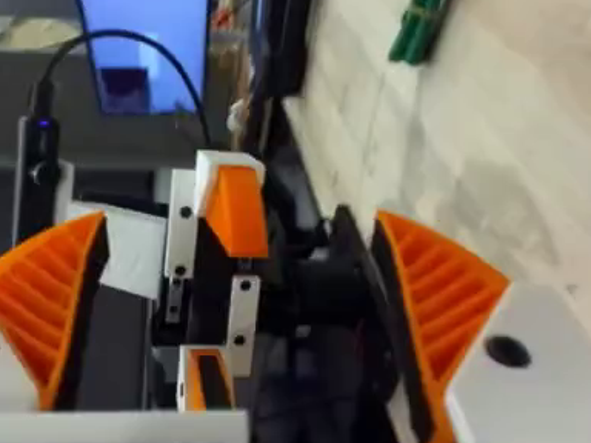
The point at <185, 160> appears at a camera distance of 362.6 cm.
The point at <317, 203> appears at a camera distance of 74.0 cm.
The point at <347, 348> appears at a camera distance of 63.0 cm.
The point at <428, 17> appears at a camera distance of 41.3 cm.
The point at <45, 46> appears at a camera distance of 313.0 cm.
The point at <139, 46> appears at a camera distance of 158.9 cm.
